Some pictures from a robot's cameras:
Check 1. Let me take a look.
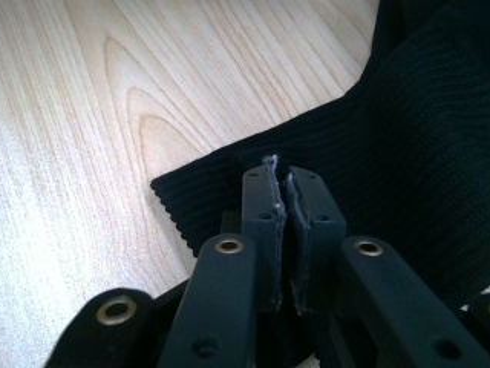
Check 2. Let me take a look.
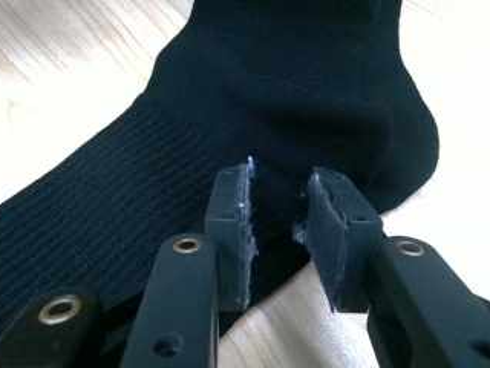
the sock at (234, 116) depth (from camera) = 4.8 in
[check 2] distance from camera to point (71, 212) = 3.9 in
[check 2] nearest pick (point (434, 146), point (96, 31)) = point (434, 146)
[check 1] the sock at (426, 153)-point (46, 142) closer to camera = the sock at (426, 153)
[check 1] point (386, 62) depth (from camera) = 5.1 in
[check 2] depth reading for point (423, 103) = 4.9 in
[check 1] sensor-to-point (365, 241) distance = 2.9 in
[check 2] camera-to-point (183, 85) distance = 5.2 in
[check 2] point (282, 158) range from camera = 4.3 in
